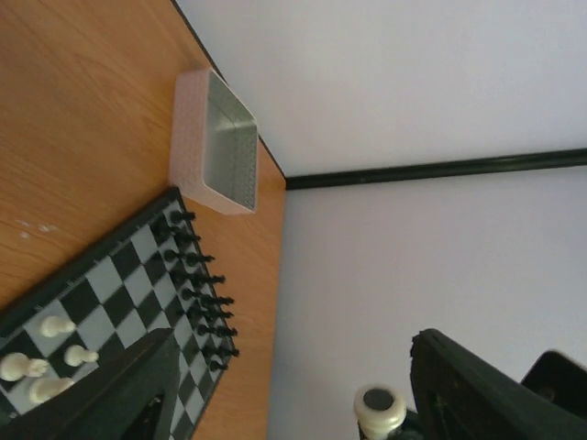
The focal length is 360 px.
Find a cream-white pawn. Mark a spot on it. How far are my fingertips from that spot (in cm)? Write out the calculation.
Where the fingertips would meet: at (295, 352), depth ≈ 9.5 cm
Cream-white pawn: at (76, 355), depth ≈ 29.1 cm
Forward = object depth - fingertip depth = 29.1 - 9.5 = 19.6 cm
Right of the fingertips ≈ -17.7 cm
Down from the fingertips ≈ 7.5 cm
Distance = sqrt(forward^2 + right^2 + down^2) = sqrt(19.6^2 + (-17.7)^2 + 7.5^2) = 27.5 cm
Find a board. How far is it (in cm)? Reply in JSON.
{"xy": [119, 289], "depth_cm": 34.9}
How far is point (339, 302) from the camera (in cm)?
83.7
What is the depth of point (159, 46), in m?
0.462
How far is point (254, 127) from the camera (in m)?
0.633
